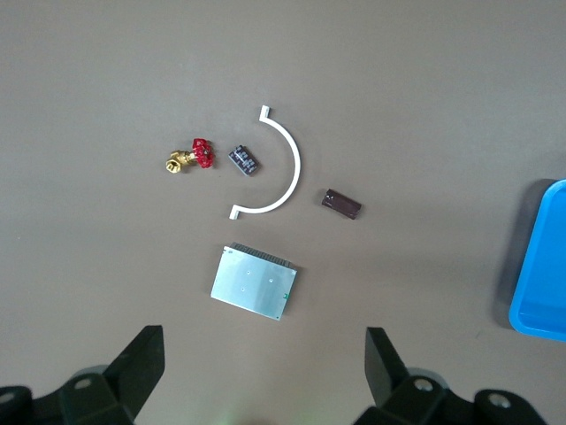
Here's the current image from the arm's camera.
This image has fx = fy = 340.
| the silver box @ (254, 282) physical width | 13.3 cm |
